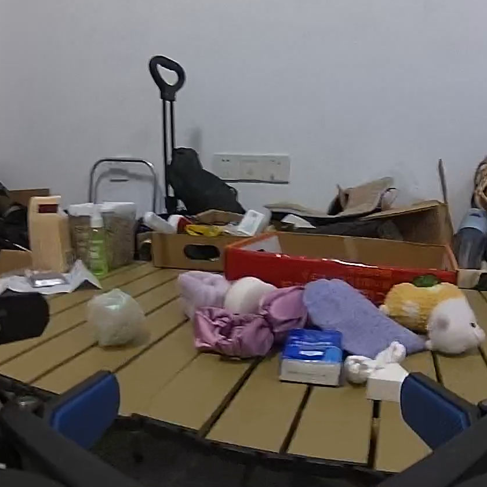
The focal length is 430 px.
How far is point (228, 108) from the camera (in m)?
1.339
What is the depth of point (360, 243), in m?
0.767
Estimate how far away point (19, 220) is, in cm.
112.8
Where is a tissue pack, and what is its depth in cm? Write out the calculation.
Position in the image: (312, 356)
Edge pixels: (280, 353), (343, 360)
Span in pixels = √((343 − 280)² + (360 − 353)²) = 63 px
Real span ≈ 5.6 cm
Depth = focal length × real span ÷ span in pixels = 430 × 5.6 ÷ 63 = 38.2 cm
